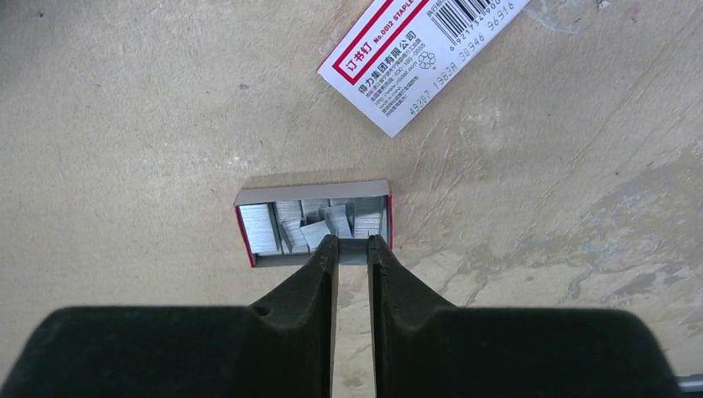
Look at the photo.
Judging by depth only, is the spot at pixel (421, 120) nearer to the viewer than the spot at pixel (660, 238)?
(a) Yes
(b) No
a
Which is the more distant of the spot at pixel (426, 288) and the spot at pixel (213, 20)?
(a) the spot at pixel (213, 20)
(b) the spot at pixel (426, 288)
a
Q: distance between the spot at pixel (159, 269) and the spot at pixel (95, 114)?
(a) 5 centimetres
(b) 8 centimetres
b
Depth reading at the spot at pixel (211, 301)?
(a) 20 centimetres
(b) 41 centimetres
a
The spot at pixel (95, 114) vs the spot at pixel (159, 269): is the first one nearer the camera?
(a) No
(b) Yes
b
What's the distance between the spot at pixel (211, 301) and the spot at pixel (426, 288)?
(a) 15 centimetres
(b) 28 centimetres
a
